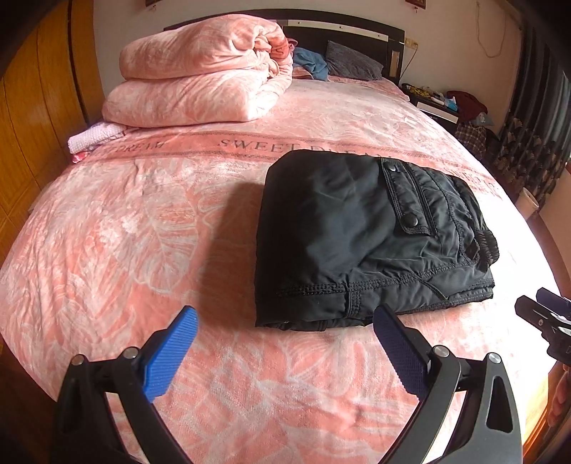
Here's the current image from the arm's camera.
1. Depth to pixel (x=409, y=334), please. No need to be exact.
Approximately 8 cm
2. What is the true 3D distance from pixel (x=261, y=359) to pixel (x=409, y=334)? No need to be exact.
Approximately 16 cm
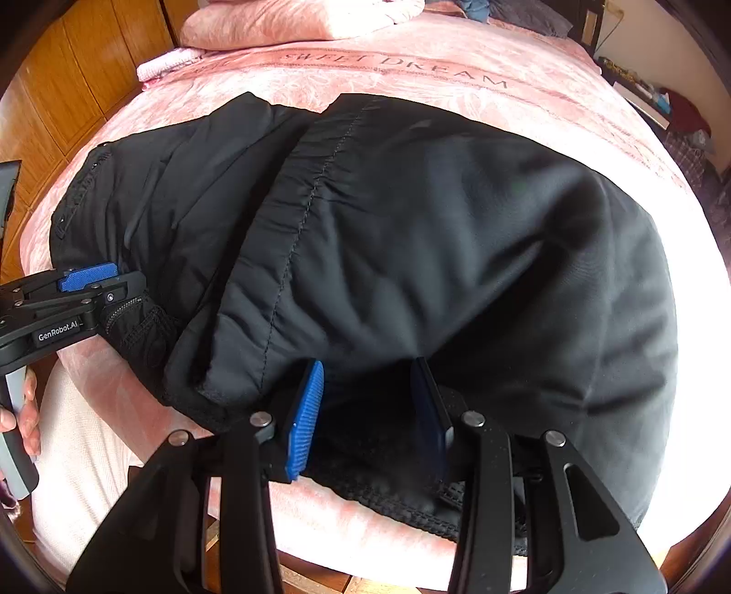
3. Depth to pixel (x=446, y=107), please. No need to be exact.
Approximately 25 cm
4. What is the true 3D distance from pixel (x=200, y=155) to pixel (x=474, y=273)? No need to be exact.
Approximately 21 cm
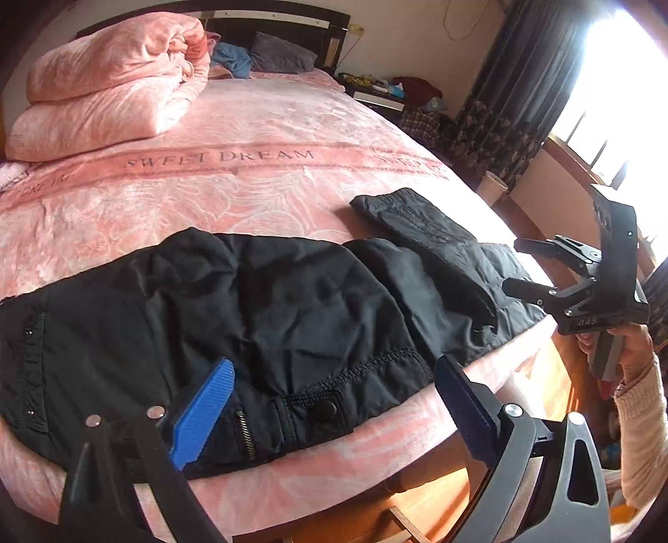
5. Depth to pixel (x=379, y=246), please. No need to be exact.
Approximately 31 cm
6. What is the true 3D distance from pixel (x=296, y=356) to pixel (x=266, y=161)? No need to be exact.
Approximately 39 cm
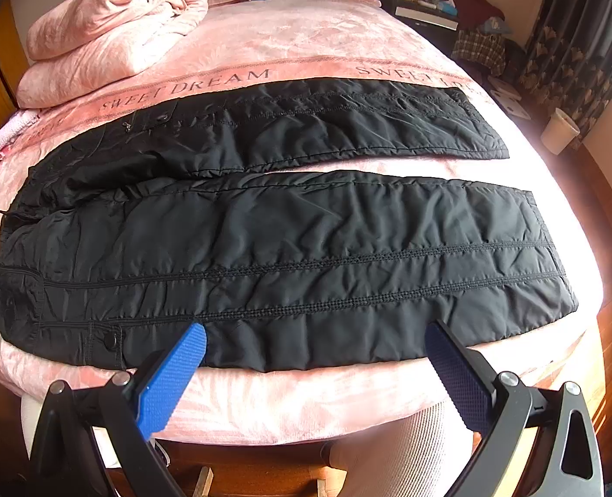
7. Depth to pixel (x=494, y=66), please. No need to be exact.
Approximately 131 cm
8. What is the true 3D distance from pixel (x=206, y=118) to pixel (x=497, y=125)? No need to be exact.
Approximately 52 cm
